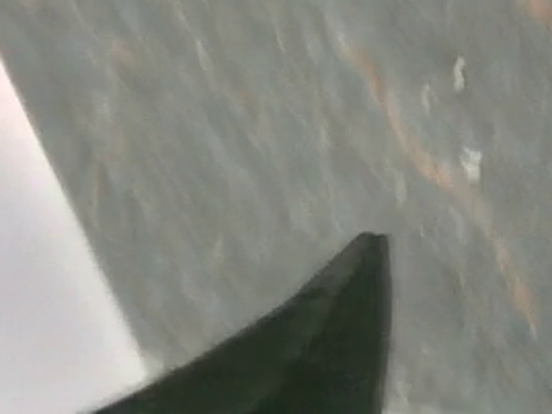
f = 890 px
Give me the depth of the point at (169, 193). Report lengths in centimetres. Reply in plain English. The camera is separated from the point at (169, 193) by 57.4 centimetres.
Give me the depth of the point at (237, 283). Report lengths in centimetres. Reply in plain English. The camera is separated from the point at (237, 283) by 58.6 centimetres.
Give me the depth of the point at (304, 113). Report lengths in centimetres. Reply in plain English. The camera is separated from the point at (304, 113) by 46.4 centimetres.
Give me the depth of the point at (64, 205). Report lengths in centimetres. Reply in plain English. The camera is separated from the point at (64, 205) by 66.3 centimetres.
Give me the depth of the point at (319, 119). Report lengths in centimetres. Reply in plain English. The camera is separated from the point at (319, 119) by 46.1 centimetres.
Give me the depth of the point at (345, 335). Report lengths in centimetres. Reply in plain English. The camera is separated from the point at (345, 335) by 11.0 centimetres.
